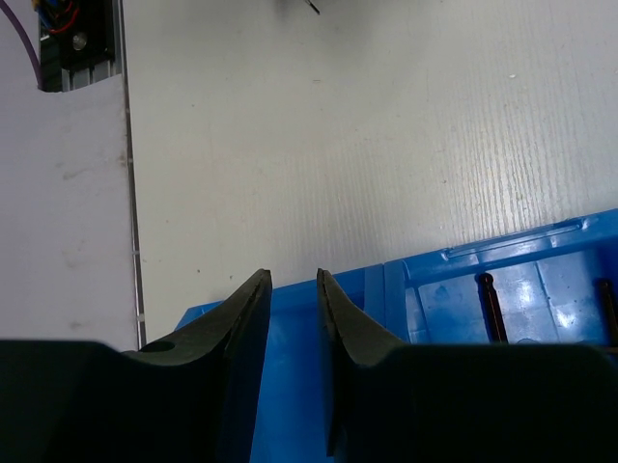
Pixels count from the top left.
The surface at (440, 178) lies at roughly 28.6 centimetres from the camera.
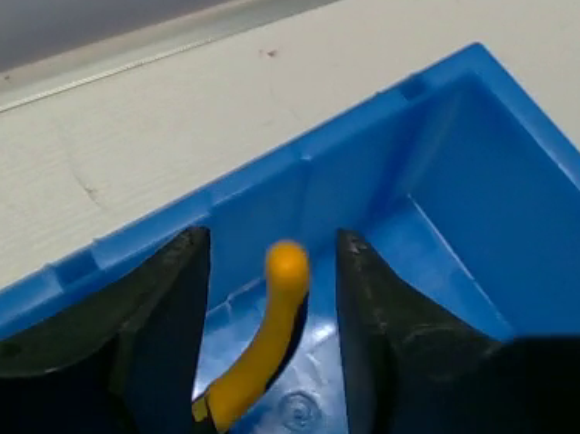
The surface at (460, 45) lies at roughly 37.6 centimetres from the camera.
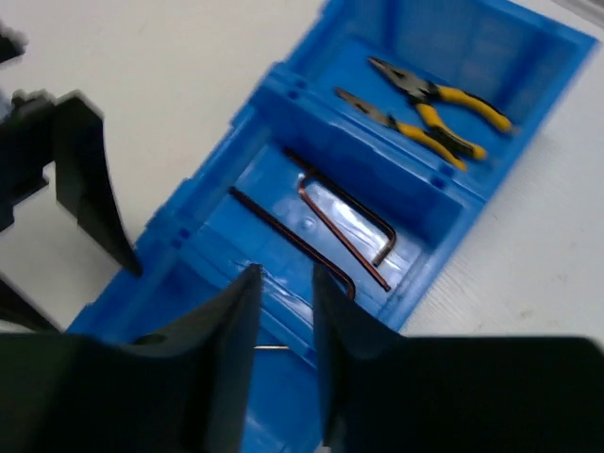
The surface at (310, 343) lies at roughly 25.6 centimetres from the camera.
